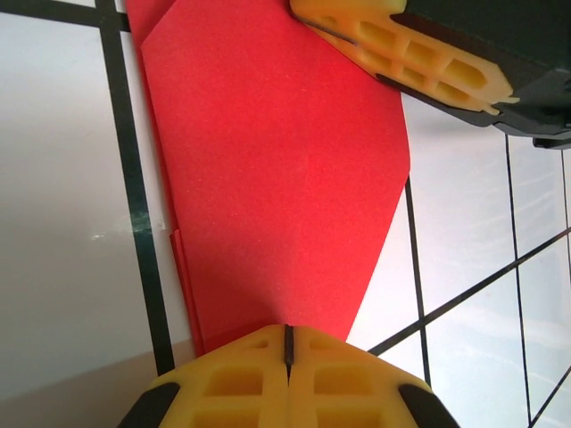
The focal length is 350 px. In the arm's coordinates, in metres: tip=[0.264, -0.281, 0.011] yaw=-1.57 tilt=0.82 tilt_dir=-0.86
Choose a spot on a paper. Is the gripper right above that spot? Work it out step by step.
Paper: pixel (268, 177)
Going straight down, the gripper lands at: (278, 340)
Error right in the picture ≈ -0.004 m
Error up in the picture ≈ 0.044 m
Picture right, in the arm's axes = (cos(yaw), sin(yaw)) = (cos(-1.57), sin(-1.57)) = (0.001, -1.000)
Picture up, in the arm's axes = (-sin(yaw), cos(yaw)) = (1.000, 0.001)
Move = error right × picture right + error up × picture up = -0.004 × (0.001, -1.000) + 0.044 × (1.000, 0.001) = (0.044, 0.004) m
Target = tip + move = (0.264, -0.281) + (0.044, 0.004) = (0.308, -0.277) m
Distance to move = √(0.044² + 0.004²) = 0.044 m
Lined up (within 0.02 m)? 0.044 ≥ 0.02, so no
